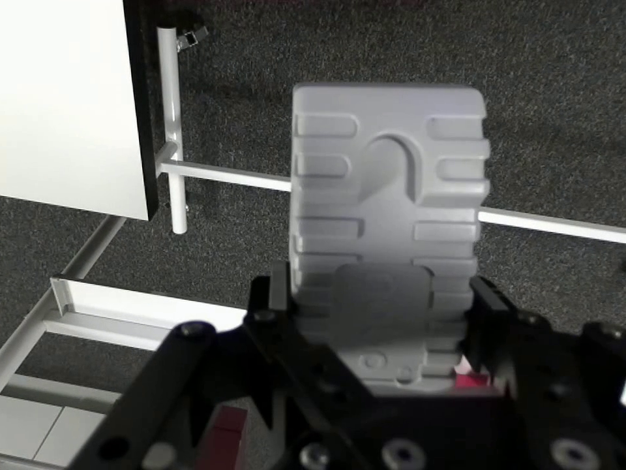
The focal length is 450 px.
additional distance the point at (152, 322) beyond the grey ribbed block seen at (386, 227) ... 48.3 centimetres.
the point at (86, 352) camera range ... 184.5 centimetres.
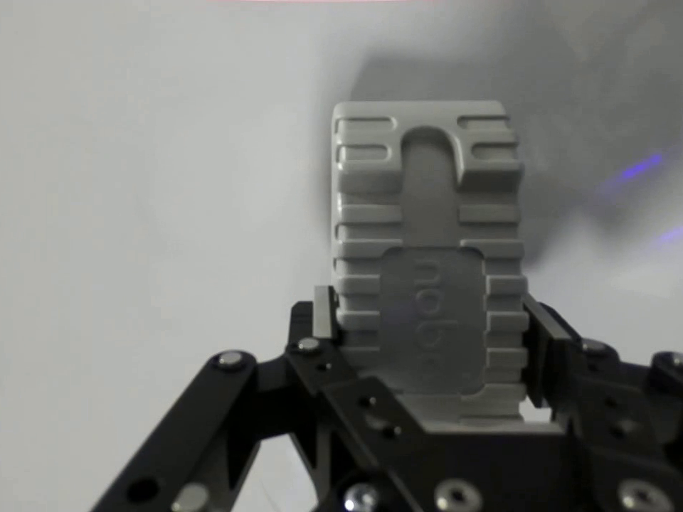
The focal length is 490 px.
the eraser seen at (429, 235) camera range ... 13.9 centimetres.
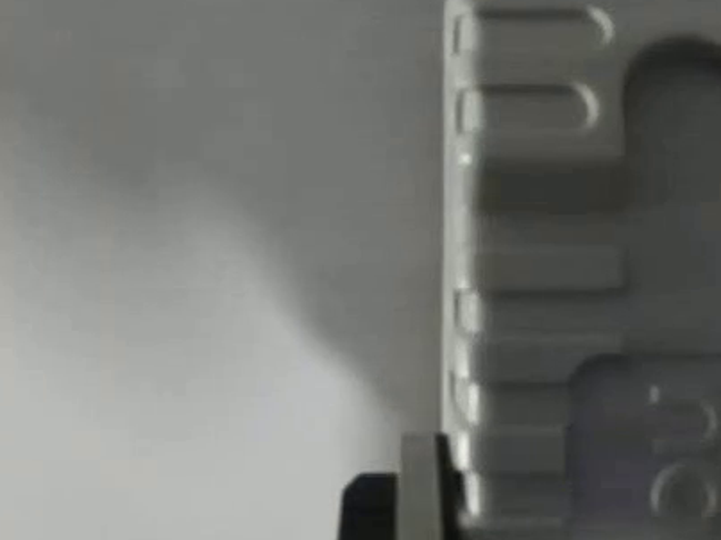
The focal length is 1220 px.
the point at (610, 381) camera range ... 13.3 centimetres.
